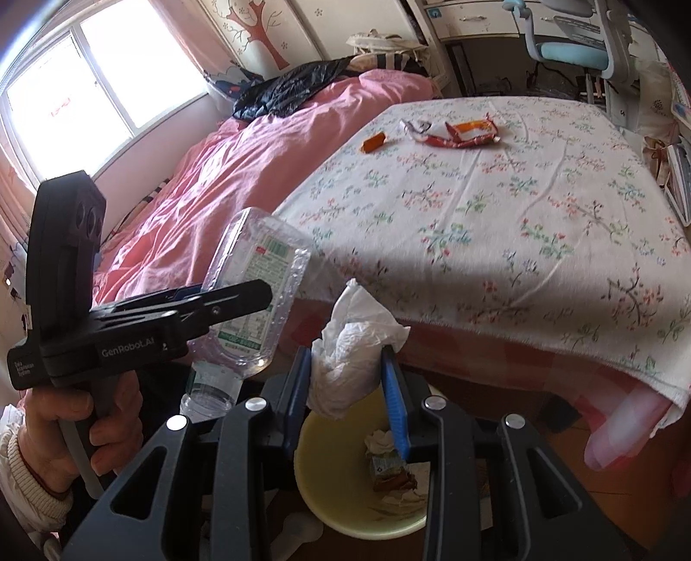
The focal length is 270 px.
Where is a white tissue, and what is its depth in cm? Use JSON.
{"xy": [346, 355], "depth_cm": 11.1}
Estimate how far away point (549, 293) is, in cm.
13.7
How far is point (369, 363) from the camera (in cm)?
11.1
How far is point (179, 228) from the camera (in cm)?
41.2
